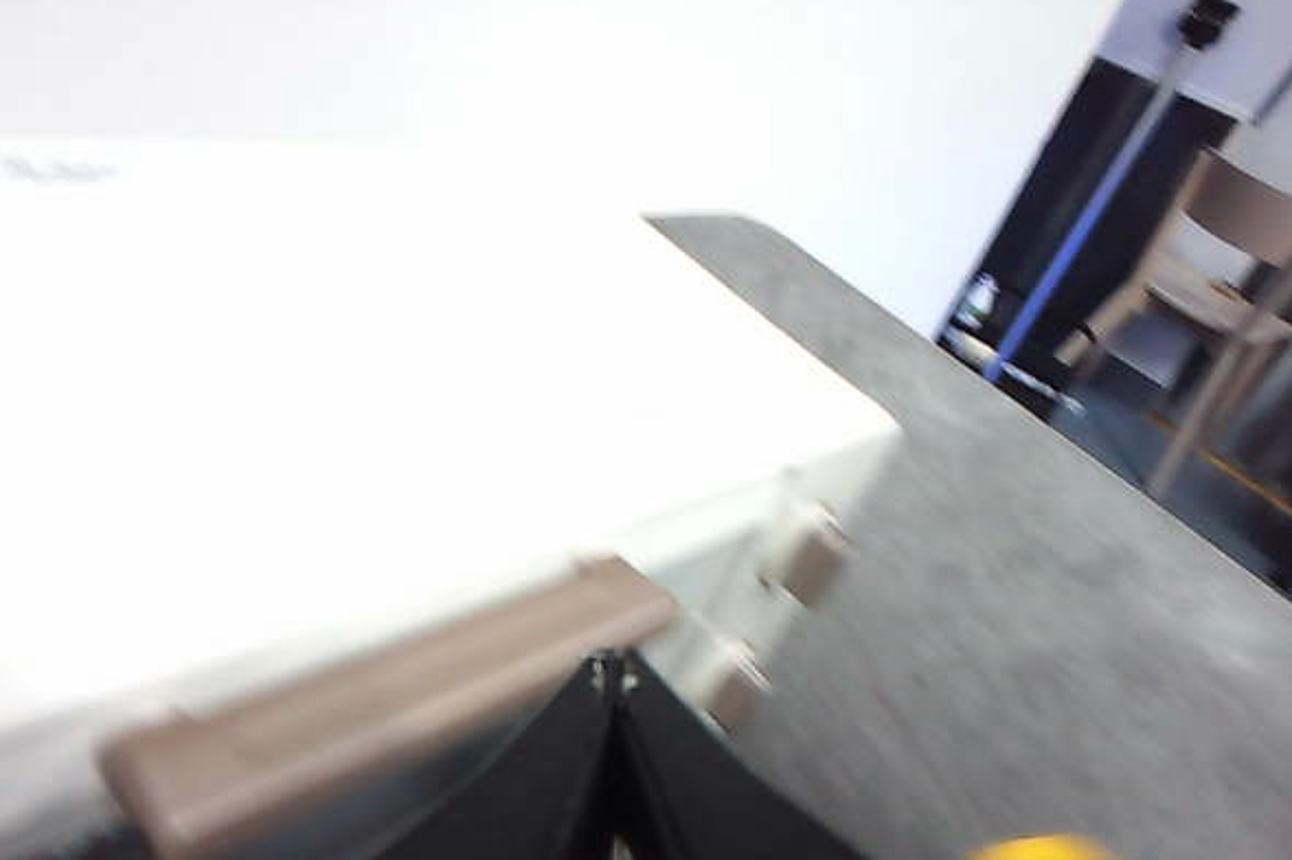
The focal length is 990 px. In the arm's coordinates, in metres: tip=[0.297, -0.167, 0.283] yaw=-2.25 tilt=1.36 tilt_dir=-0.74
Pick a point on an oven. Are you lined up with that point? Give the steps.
Oven: at (288, 415)
Where the gripper would land if it went straight down: below the image
Offset right in the image ~ -0.071 m
Offset up in the image ~ 0.138 m
Image right, in the arm's axes = (cos(yaw), sin(yaw)) = (cos(-2.25), sin(-2.25)) = (-0.628, -0.778)
Image up, in the arm's axes = (-sin(yaw), cos(yaw)) = (0.778, -0.628)
Move = offset right * image right + offset up * image up = -0.071 * (-0.628, -0.778) + 0.138 * (0.778, -0.628) = (0.152, -0.031) m
Goal = tip + move = (0.297, -0.167) + (0.152, -0.031) = (0.449, -0.198) m
Length of the move = sqrt(0.152**2 + (-0.031)**2) = 0.155 m
Lined up (within 0.02 m)? 0.155 >= 0.02, so no
